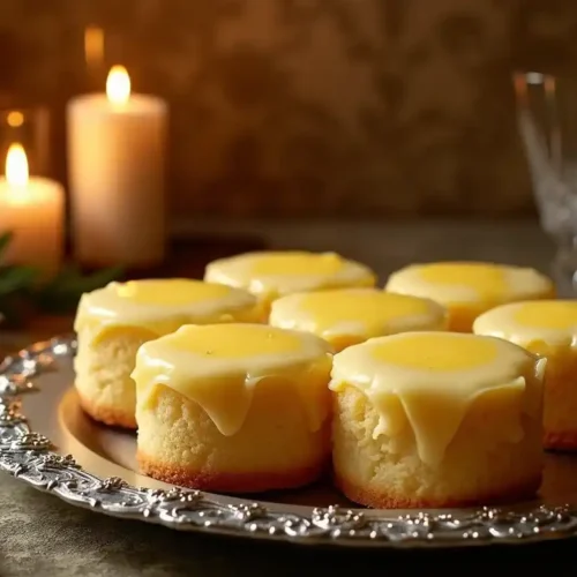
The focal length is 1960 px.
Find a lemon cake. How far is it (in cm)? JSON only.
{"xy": [436, 420], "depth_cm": 75.9}
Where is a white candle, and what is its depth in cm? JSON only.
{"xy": [118, 175], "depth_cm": 115.7}
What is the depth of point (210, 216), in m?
1.28
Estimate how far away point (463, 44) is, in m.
1.23
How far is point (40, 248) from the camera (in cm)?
110.4
